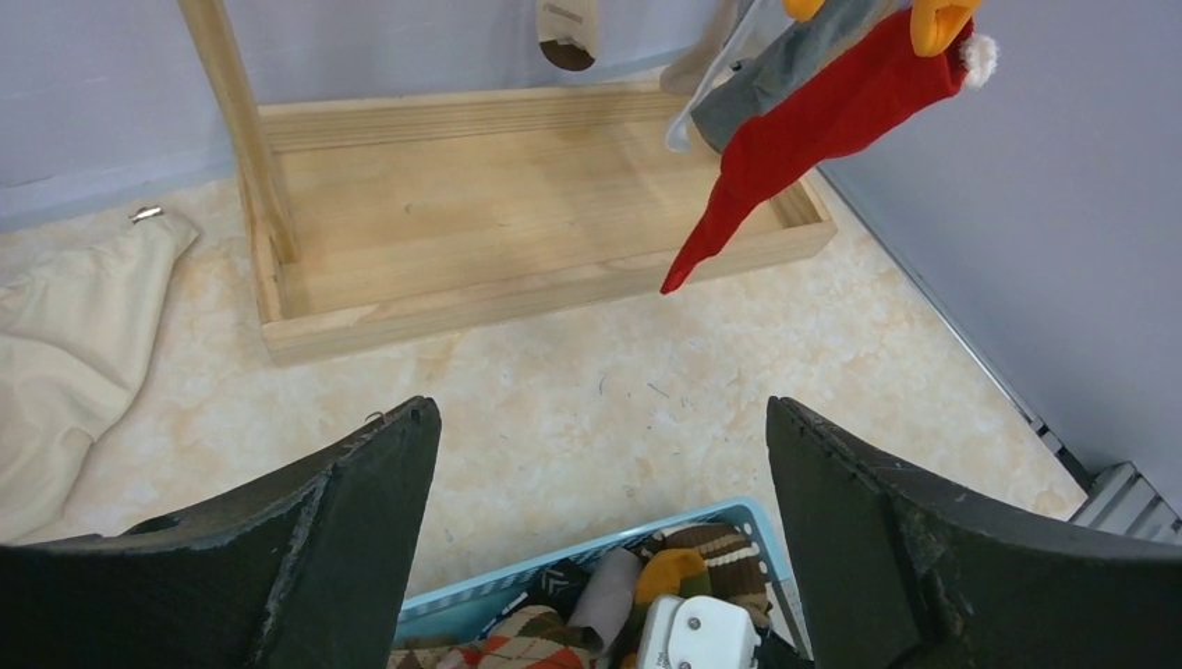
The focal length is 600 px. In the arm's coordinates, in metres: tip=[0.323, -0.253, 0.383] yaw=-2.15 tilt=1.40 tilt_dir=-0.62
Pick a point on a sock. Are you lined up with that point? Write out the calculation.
Sock: at (880, 82)
Where the gripper would land if lowered vertically: (504, 578)
Error right in the picture ≈ 0.112 m
Error up in the picture ≈ 0.147 m
Picture right, in the arm's axes = (cos(yaw), sin(yaw)) = (cos(-2.15), sin(-2.15)) = (-0.547, -0.837)
Picture up, in the arm's axes = (-sin(yaw), cos(yaw)) = (0.837, -0.547)
Move = error right × picture right + error up × picture up = 0.112 × (-0.547, -0.837) + 0.147 × (0.837, -0.547) = (0.062, -0.174) m
Target = tip + move = (0.323, -0.253) + (0.062, -0.174) = (0.385, -0.427) m
Distance to move = √(0.062² + (-0.174)²) = 0.185 m
Lined up (within 0.02 m)? 0.185 ≥ 0.02, so no
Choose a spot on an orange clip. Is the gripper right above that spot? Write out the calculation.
Orange clip: at (933, 38)
Where the gripper would land if lowered vertically: (504, 578)
Error right in the picture ≈ 0.113 m
Error up in the picture ≈ 0.138 m
Picture right, in the arm's axes = (cos(yaw), sin(yaw)) = (cos(-2.15), sin(-2.15)) = (-0.547, -0.837)
Picture up, in the arm's axes = (-sin(yaw), cos(yaw)) = (0.837, -0.547)
Move = error right × picture right + error up × picture up = 0.113 × (-0.547, -0.837) + 0.138 × (0.837, -0.547) = (0.054, -0.170) m
Target = tip + move = (0.323, -0.253) + (0.054, -0.170) = (0.377, -0.423) m
Distance to move = √(0.054² + (-0.170)²) = 0.178 m
Lined up (within 0.02 m)? 0.178 ≥ 0.02, so no
